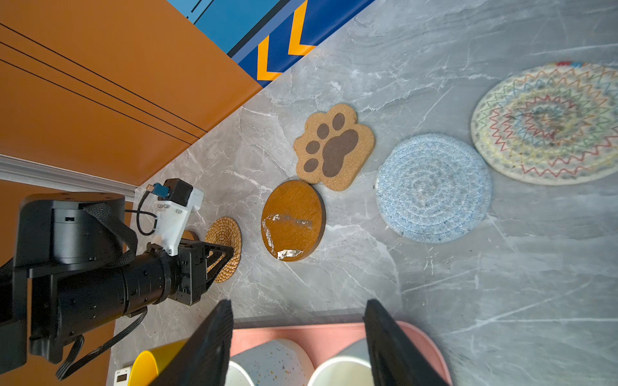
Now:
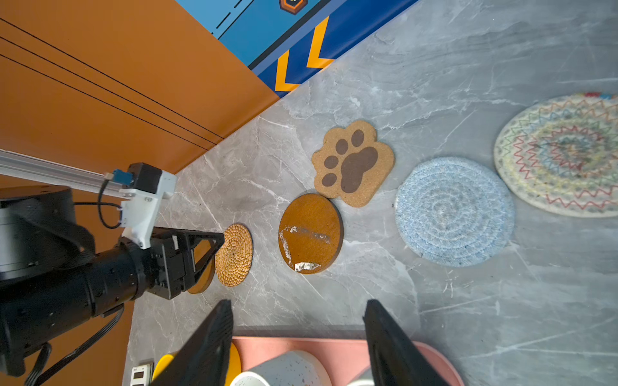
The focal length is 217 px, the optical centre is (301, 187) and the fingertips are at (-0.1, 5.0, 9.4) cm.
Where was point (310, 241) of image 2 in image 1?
[293, 228]
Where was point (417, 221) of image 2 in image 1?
[397, 200]
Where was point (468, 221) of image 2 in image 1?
[447, 197]
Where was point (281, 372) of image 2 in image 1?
[259, 360]
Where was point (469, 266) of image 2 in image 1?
[449, 242]
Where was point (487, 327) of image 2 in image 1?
[466, 302]
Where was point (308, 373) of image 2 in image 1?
[290, 360]
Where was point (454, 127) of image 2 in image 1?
[432, 105]
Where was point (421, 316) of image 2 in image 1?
[403, 296]
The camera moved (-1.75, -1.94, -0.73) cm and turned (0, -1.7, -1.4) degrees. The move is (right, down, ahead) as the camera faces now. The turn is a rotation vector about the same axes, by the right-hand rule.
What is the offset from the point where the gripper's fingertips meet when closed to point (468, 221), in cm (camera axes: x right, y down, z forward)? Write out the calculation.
Same point in image 1: (447, 197)
Lens distortion: small
Without the rotation = (447, 197) rotated by (0, 1.7, 1.4) degrees = (456, 201)
Disparity in y = 201 - 221 = -20 px
Pixels from centre = 201 - 187 = 14 px
Depth = (focal length · move down - pixels from centre · move ahead) / disparity = (217 · (-1.94) - 14 · (-0.73)) / (-20) = (-420.98 - (-10.22)) / (-20) = -410.76 / (-20) = 20.5 cm
Right of the camera = (x - centre x) · depth / focal length = (468 - 301) · 20.5 / 217 = 15.8 cm
Down from the camera = (y - centre y) · depth / focal length = (221 - 187) · 20.5 / 217 = 3.2 cm
Offset = (right, down, depth) - fingertips = (15.8, 3.2, 20.5) - (-0.1, 5.0, 9.4) = (15.9, -1.8, 11.1) cm
Is that point where the fingertips would close? no
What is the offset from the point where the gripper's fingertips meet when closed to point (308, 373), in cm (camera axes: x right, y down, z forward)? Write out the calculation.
Same point in image 1: (290, 360)
Lens distortion: small
Without the rotation = (290, 360) rotated by (0, 1.7, 1.4) degrees = (292, 360)
Disparity in x = 292 - 308 = -16 px
Pixels from centre = 292 - 301 = -9 px
Depth = (focal length · move right - pixels from centre · move ahead) / disparity = (217 · (-1.75) - (-9) · (-0.73)) / (-16) = (-379.75 - 6.57) / (-16) = -386.32 / (-16) = 24.1 cm
Right of the camera ≈ 0.8 cm
Down from the camera ≈ 19.4 cm
Offset = (right, down, depth) - fingertips = (0.8, 19.4, 24.1) - (-0.1, 5.0, 9.4) = (0.9, 14.4, 14.7) cm
Is that point where the fingertips would close? no
